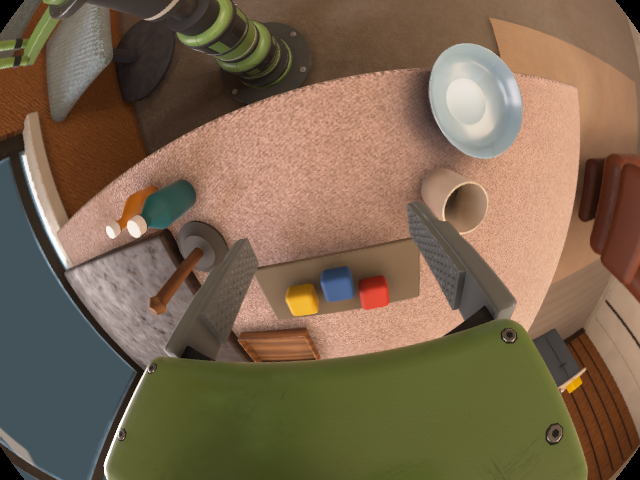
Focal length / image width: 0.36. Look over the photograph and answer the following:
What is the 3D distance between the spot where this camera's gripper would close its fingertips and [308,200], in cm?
22.4

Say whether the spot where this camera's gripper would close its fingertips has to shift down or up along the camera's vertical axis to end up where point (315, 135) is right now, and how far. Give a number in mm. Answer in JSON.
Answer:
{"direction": "up", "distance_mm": 149}

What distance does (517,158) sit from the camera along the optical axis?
0.960ft

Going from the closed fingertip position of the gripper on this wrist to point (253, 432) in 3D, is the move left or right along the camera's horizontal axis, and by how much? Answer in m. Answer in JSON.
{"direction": "left", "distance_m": 0.018}

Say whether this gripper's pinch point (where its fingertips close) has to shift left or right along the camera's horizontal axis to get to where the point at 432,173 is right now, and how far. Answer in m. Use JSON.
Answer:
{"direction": "right", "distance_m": 0.168}

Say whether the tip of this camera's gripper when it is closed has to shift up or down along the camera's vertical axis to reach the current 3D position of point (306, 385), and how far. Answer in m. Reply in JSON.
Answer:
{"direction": "down", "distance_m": 0.032}

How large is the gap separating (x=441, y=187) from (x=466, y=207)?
7.4 centimetres

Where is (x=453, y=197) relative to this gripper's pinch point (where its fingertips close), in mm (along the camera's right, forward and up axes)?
(220, 191, 69)

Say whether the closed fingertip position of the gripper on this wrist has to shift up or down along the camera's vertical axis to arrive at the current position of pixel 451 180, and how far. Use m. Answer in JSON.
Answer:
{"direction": "up", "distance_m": 0.076}

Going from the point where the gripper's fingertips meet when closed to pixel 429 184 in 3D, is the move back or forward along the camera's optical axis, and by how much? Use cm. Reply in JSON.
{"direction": "forward", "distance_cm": 16.1}

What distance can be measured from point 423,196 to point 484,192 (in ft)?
0.338

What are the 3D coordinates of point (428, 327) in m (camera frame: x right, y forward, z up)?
(0.274, 0.506, -0.221)

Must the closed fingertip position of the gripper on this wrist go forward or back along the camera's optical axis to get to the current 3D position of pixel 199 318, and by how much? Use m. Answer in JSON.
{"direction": "back", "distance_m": 0.057}

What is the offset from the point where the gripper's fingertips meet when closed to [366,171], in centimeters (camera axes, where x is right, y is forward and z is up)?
(6.6, 18.7, 10.1)

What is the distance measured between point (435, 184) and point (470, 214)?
0.074 metres

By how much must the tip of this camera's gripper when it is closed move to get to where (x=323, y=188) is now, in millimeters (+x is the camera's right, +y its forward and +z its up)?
(0, 204, 77)

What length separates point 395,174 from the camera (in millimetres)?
333

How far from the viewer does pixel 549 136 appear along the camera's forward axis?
0.842ft

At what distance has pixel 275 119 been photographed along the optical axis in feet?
0.983

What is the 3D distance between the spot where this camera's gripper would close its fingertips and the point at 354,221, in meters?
0.237
